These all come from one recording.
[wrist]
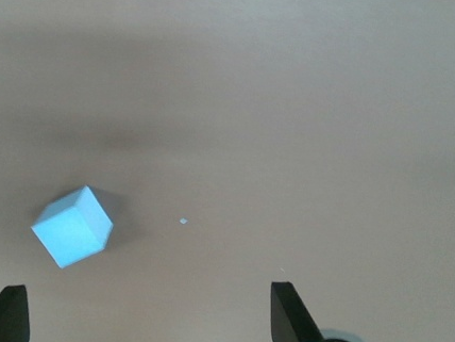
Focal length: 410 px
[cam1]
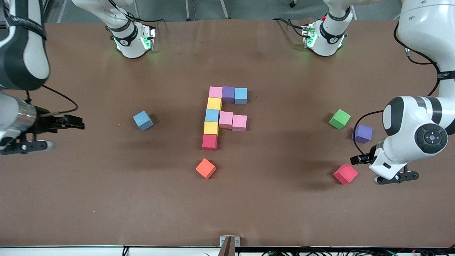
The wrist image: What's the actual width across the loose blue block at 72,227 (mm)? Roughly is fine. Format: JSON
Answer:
{"estimate_mm": 81}
